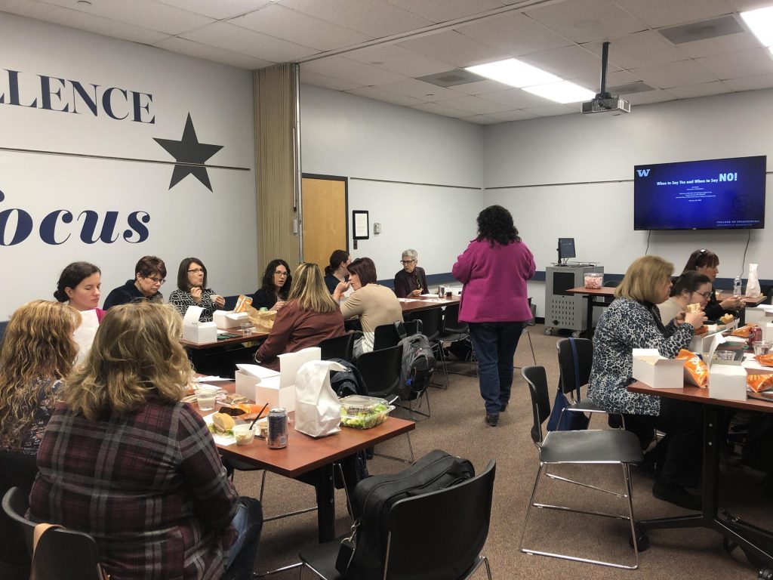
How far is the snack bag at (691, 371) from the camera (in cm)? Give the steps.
Endpoints: (686, 349), (700, 388)
True size ≈ 18.3 cm
Size in the image = √((700 - 686)² + (388 - 349)²) = 41 px
Focal length ≈ 610 px
Distance = focal length × true size / size in the image = 610 × 18.3 / 41 = 272.3 cm
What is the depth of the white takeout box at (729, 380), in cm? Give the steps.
Endpoints: (708, 382), (747, 382)
True size ≈ 16.2 cm
Size in the image = 747 - 708 = 39 px
Distance = focal length × true size / size in the image = 610 × 16.2 / 39 = 253.4 cm
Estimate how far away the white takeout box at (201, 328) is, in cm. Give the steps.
Endpoints: (197, 305), (197, 345)
True size ≈ 26.9 cm
Size in the image = 345 - 305 = 40 px
Distance = focal length × true size / size in the image = 610 × 26.9 / 40 = 410.2 cm
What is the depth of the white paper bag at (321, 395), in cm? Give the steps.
Endpoints: (319, 360), (315, 438)
True size ≈ 29.0 cm
Size in the image = √((319 - 315)² + (438 - 360)²) = 78 px
Distance = focal length × true size / size in the image = 610 × 29.0 / 78 = 226.8 cm
